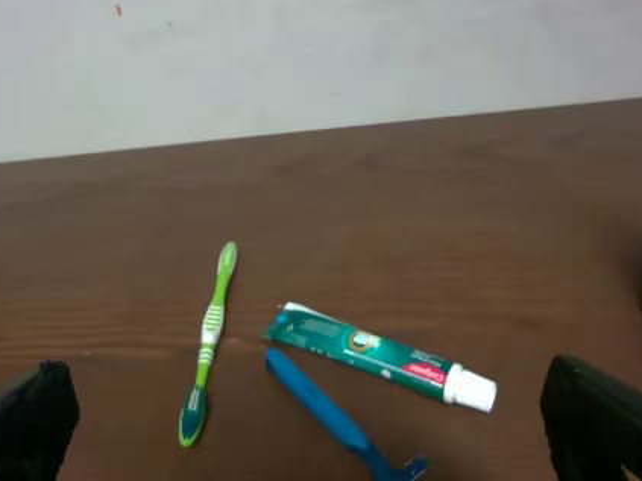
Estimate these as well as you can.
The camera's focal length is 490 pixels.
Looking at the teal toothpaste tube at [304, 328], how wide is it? roughly 22 mm
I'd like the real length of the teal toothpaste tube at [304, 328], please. roughly 140 mm
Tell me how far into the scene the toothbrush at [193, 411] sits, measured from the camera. roughly 275 mm
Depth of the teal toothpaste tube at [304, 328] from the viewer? roughly 316 mm
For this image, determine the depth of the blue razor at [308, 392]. roughly 272 mm
